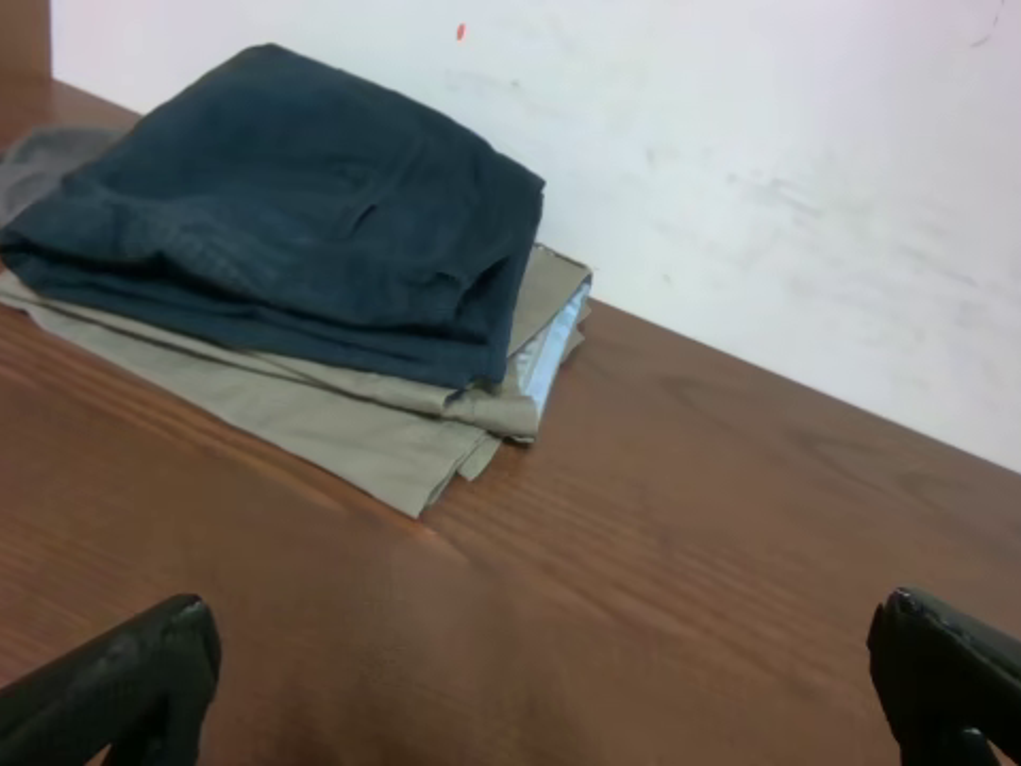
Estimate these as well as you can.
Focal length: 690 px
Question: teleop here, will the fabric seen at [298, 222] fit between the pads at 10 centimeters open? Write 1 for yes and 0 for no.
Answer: 0

